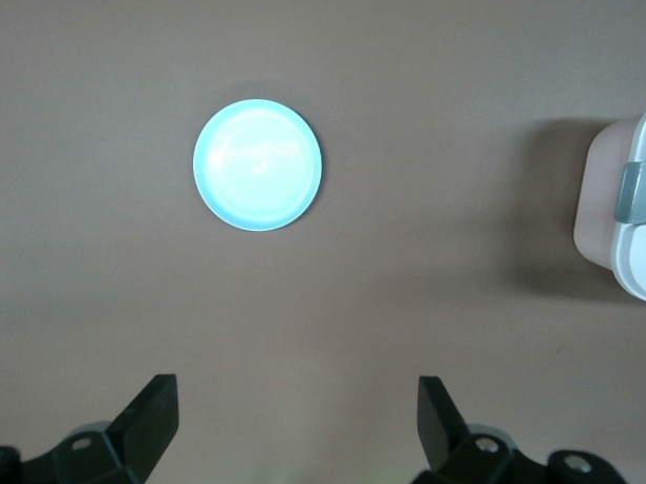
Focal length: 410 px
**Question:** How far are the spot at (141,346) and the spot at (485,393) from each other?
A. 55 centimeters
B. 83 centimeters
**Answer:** A

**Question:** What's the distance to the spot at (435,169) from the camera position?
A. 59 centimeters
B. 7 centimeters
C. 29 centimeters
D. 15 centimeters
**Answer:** A

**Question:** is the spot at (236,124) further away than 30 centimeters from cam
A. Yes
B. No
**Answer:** A

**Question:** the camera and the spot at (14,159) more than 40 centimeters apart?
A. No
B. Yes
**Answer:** B

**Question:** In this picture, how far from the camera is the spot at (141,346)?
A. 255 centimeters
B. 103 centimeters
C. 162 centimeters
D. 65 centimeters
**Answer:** D

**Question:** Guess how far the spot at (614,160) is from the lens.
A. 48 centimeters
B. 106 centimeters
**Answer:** A

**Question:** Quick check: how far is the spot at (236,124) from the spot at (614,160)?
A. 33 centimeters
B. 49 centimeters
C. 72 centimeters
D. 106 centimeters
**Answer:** B

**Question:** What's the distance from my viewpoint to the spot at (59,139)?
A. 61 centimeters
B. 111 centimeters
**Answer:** A

